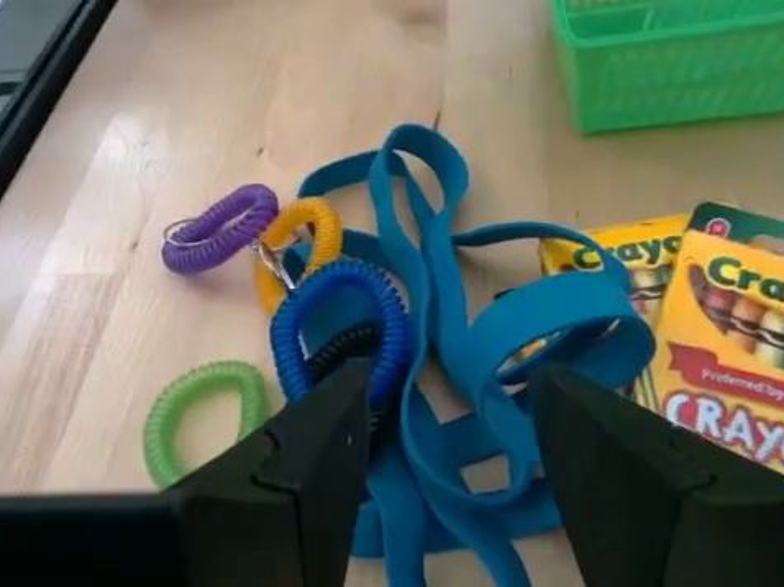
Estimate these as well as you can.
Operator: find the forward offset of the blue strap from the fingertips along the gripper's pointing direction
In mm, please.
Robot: 32 millimetres
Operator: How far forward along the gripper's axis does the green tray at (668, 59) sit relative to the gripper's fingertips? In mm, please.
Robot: 125 millimetres
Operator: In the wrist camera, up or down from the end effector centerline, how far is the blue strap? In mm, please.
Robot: 65 millimetres down
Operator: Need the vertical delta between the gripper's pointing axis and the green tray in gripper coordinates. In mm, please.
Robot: 68 millimetres up
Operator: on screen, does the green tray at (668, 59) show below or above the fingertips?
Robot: above
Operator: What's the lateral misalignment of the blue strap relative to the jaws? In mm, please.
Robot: 5 millimetres left
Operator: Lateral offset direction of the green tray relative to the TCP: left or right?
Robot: right
